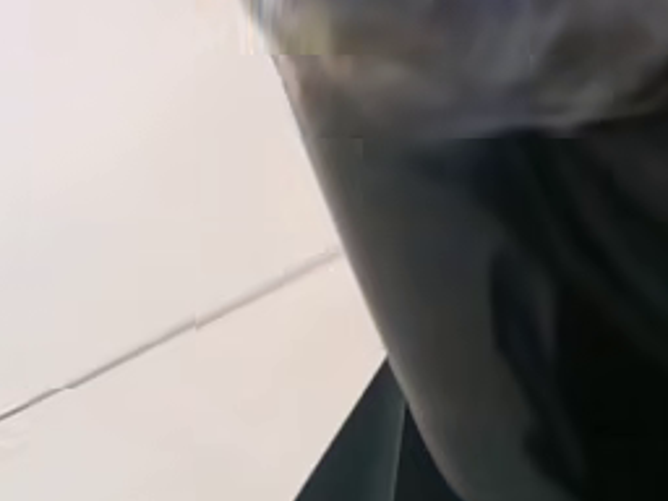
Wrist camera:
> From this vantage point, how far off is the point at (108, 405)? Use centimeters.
About 26.0 cm.
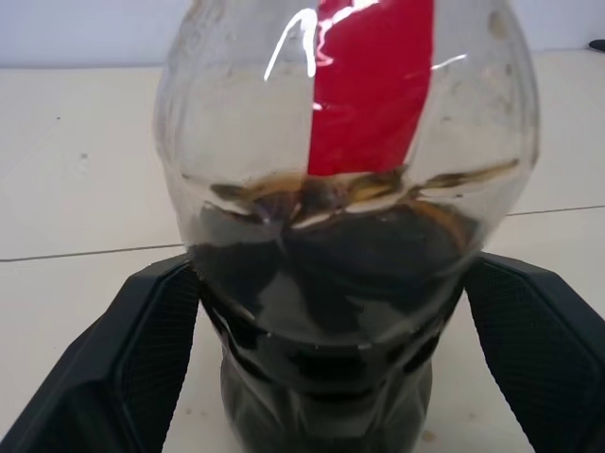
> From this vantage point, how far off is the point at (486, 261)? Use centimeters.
About 8.9 cm.
